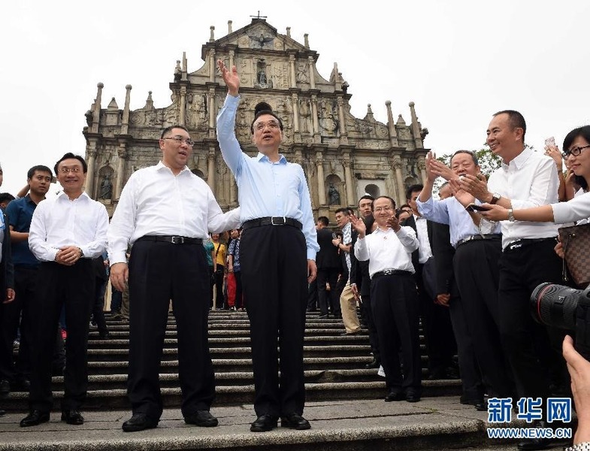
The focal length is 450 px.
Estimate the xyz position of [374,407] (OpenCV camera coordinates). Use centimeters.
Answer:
(66, 152, 375)

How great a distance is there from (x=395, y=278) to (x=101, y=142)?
20.0 m

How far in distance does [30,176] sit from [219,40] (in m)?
21.7

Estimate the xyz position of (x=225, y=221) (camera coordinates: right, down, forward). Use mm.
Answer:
(-566, -34, 3686)

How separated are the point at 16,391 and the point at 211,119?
1977cm

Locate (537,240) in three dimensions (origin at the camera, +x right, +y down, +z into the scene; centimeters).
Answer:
(160, 10, 296)

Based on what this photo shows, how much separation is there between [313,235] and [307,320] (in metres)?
4.99

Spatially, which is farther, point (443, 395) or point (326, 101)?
point (326, 101)

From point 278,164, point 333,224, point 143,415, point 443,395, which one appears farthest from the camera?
point 333,224

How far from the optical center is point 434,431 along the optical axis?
2.71m

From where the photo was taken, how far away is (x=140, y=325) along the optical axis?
314 centimetres

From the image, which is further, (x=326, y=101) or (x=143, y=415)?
(x=326, y=101)

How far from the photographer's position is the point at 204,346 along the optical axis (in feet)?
10.8

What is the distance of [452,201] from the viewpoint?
414cm

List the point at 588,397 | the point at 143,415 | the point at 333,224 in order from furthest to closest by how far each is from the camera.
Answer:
the point at 333,224, the point at 143,415, the point at 588,397

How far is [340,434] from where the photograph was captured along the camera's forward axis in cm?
256

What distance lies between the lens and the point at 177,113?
2261 centimetres

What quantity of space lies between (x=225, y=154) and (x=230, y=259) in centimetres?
758

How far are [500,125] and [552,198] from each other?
2.06 feet

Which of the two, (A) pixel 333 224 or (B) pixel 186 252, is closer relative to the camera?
(B) pixel 186 252

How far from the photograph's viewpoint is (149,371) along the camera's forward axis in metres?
3.05

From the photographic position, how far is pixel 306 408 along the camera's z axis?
12.3 ft

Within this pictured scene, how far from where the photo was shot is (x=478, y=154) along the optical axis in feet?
89.2
